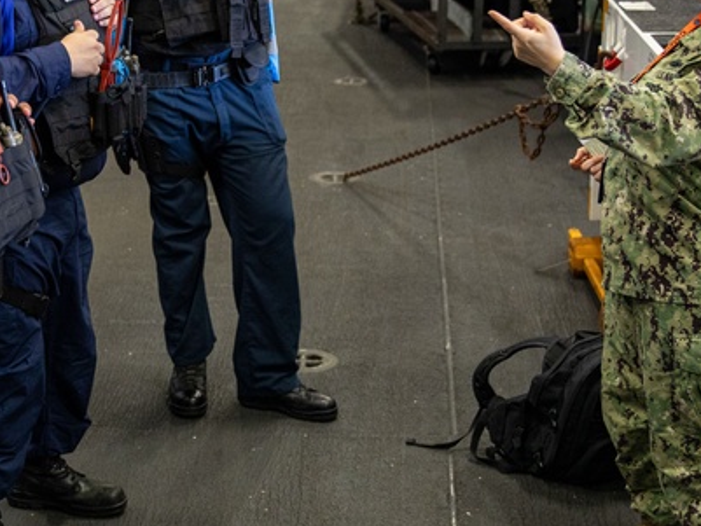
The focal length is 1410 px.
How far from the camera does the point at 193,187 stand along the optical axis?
448 cm

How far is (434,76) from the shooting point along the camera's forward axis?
10.2 metres

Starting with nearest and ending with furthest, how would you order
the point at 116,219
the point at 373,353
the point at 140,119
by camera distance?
the point at 140,119 < the point at 373,353 < the point at 116,219

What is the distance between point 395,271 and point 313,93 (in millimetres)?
3668

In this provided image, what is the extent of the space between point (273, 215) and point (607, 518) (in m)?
1.36

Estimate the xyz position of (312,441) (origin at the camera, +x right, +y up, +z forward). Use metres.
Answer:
(-0.13, -0.57, 4.56)

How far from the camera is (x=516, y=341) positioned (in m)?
5.36

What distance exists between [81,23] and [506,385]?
7.25 feet

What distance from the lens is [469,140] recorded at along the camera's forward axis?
8.34 m

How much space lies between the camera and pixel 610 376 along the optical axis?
3.60m

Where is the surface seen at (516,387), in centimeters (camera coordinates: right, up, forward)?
(57, -43, 499)

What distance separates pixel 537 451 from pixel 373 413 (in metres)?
0.65

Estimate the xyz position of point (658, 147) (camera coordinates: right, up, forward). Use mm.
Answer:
(650, 247, 3082)

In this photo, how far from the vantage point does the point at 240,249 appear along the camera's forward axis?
15.0 ft

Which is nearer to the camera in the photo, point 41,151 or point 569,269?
point 41,151

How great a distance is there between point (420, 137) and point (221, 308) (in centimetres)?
301

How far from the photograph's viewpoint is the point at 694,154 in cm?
308

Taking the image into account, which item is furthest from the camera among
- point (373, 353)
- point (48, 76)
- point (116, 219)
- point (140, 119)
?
point (116, 219)

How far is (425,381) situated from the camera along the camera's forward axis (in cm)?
503

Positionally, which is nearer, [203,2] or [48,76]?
[48,76]

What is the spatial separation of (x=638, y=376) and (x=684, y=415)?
0.76 ft

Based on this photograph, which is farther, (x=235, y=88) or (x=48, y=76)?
(x=235, y=88)

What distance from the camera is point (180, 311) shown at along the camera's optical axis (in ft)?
15.2
